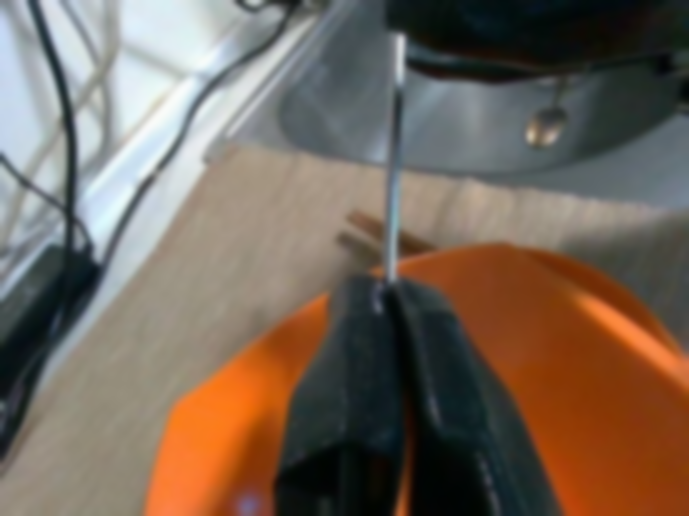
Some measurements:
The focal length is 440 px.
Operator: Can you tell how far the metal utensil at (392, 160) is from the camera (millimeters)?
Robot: 106 millimetres
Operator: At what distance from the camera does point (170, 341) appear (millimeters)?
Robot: 306 millimetres
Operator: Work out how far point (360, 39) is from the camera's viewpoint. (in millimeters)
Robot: 511 millimetres
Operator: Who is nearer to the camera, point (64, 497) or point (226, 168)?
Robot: point (64, 497)
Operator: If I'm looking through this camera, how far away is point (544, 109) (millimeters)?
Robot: 553 millimetres
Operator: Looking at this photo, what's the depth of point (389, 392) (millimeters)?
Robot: 61 millimetres
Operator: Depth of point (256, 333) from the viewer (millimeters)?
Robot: 277 millimetres
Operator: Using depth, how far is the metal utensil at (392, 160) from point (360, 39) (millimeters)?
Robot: 469 millimetres
